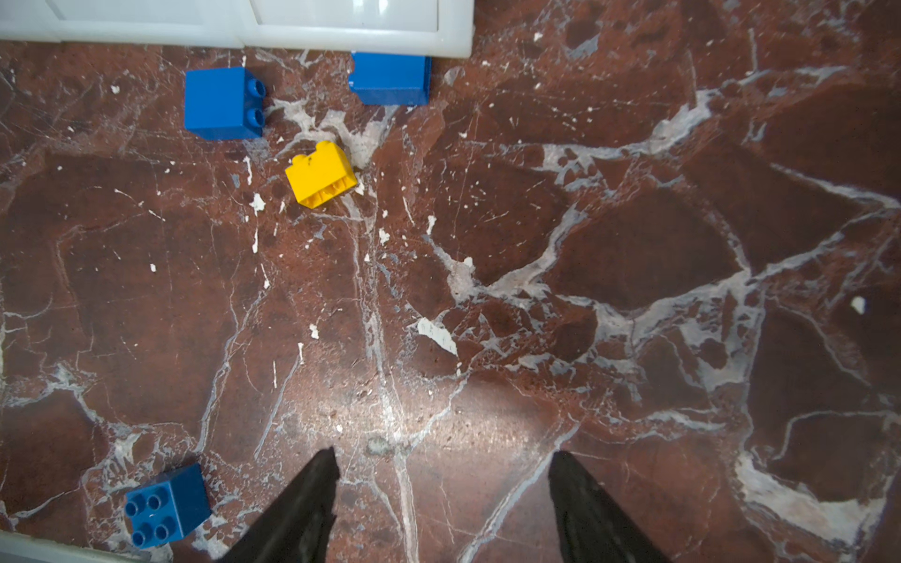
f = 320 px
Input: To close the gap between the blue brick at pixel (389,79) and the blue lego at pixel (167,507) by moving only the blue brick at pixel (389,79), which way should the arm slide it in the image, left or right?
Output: Left.
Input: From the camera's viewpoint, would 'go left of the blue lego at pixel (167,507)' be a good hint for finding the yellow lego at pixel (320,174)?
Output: No.
